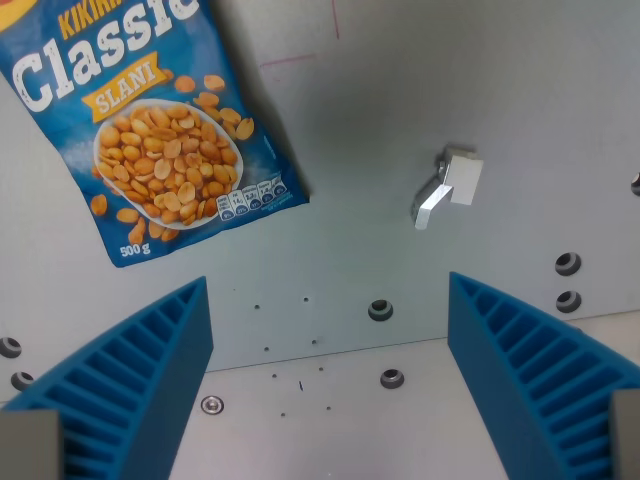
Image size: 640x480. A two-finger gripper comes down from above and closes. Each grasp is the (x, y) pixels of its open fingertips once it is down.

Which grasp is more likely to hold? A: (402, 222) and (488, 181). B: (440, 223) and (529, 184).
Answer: A

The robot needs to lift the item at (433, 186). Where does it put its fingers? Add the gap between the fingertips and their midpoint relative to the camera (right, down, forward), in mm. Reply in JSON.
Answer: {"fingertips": [[414, 173], [478, 207]], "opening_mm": 49, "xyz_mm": [80, -36, 391]}

